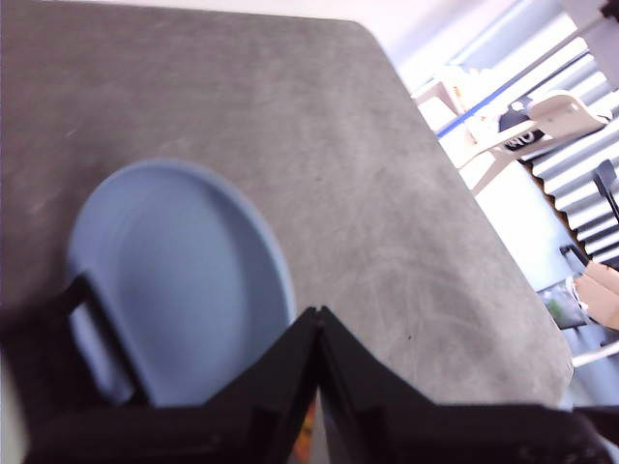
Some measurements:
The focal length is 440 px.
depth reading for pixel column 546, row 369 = 0.75 meters
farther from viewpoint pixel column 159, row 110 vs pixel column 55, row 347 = Pixel column 159, row 110
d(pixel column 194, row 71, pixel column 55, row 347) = 0.40 meters
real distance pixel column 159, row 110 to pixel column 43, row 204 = 0.19 meters
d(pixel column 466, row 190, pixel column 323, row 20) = 0.43 meters
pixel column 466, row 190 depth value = 0.86 meters
